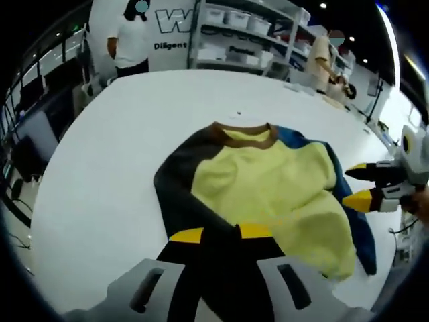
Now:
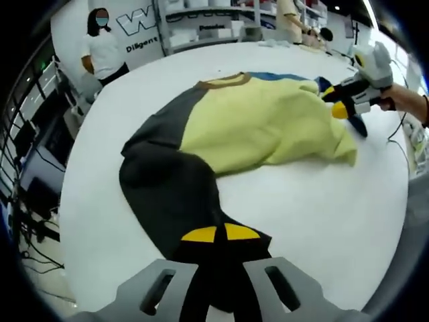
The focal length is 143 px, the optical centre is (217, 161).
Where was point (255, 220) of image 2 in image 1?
out of view
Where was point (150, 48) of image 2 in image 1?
[176, 53]
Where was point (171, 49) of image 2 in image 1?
[196, 61]
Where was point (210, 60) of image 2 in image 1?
[232, 92]
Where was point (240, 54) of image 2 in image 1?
[266, 94]
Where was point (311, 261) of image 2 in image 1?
out of view
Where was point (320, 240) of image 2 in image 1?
out of view
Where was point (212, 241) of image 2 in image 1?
on the gripper
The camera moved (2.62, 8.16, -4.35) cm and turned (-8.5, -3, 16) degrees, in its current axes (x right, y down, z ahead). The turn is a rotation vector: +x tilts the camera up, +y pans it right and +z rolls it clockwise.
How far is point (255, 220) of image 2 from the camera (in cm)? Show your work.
Same point in image 1: out of view, so can't triangulate
Estimated depth ≈ 12.4 cm
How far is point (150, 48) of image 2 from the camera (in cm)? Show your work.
Same point in image 1: (176, 53)
Lens distortion: too large to triangulate
Estimated depth ≈ 157.3 cm
